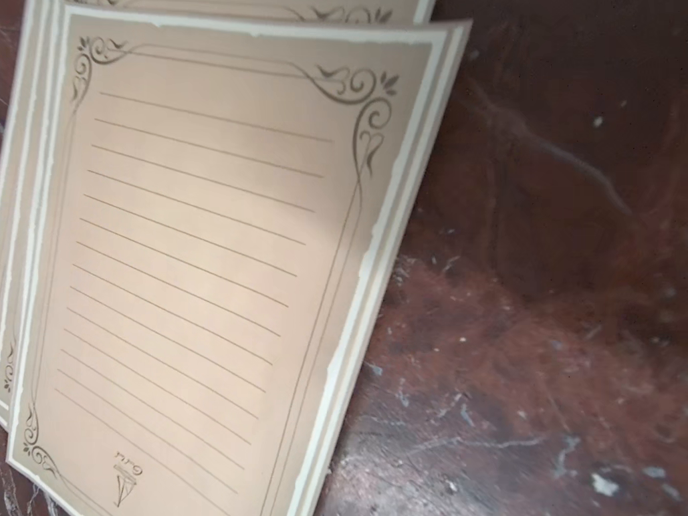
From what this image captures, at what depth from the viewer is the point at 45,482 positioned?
228 millimetres

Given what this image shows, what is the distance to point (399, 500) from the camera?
17.6cm

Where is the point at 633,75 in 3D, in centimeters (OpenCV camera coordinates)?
(7.5, -4.6, 15.4)

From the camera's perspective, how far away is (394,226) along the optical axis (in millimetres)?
164

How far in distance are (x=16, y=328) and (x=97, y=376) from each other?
0.240 feet

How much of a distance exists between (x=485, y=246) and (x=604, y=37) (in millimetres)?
61

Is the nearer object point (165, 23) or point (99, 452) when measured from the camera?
point (165, 23)

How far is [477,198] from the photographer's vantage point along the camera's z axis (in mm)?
165

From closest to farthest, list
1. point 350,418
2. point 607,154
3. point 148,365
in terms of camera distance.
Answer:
1. point 607,154
2. point 350,418
3. point 148,365

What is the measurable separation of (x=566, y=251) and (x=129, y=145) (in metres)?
0.176

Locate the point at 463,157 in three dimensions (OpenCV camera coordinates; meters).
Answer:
(0.035, -0.030, 0.166)

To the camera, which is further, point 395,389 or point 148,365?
point 148,365

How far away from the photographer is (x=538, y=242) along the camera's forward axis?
16.1 centimetres

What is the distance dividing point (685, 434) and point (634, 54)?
0.324ft

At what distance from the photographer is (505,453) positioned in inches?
6.52

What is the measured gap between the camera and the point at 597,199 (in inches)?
6.19

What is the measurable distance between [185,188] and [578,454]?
166mm

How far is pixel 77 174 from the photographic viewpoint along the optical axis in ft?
0.688

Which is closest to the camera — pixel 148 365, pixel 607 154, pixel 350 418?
pixel 607 154

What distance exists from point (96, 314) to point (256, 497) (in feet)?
0.382

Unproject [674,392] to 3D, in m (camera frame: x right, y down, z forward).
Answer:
(0.088, 0.036, 0.154)

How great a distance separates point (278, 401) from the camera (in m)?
0.182
